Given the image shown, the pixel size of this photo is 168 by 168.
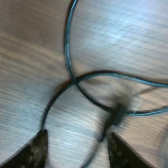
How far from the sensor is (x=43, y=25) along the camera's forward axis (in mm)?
132

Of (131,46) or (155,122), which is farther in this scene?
(155,122)

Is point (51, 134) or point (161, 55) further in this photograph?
point (51, 134)

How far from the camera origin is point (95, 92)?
0.160m

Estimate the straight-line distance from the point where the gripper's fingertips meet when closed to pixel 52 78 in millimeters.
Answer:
74

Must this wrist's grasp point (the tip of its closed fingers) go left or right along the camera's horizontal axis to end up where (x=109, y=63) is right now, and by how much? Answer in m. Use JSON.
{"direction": "right", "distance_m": 0.028}

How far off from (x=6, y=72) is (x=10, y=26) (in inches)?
1.74

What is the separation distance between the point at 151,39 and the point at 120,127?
0.101 m

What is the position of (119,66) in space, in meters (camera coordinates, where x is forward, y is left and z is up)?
(0.151, -0.035, 0.018)

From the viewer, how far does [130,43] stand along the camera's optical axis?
0.470 feet

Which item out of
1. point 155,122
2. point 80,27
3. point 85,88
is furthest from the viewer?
point 155,122

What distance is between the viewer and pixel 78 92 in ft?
0.521

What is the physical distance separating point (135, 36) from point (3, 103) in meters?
0.149

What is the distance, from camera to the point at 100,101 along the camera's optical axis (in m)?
0.165

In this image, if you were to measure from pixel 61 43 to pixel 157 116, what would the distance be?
5.29 inches

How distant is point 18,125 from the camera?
0.170 meters

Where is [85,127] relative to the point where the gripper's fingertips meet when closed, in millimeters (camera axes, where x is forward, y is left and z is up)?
(81, -5, -17)

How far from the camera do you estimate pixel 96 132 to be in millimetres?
180

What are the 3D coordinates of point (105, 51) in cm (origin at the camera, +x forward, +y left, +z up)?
(14.5, -2.0, 3.0)

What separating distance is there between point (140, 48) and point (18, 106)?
0.138 m

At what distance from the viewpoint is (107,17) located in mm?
133

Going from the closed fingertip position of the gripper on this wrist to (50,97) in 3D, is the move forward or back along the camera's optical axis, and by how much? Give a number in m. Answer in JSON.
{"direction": "forward", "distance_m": 0.064}

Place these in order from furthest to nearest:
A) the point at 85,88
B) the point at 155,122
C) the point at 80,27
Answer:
the point at 155,122
the point at 85,88
the point at 80,27

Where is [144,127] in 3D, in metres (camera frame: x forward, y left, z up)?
(0.182, -0.071, -0.051)

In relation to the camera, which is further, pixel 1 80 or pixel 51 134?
pixel 51 134

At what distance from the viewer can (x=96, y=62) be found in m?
0.149
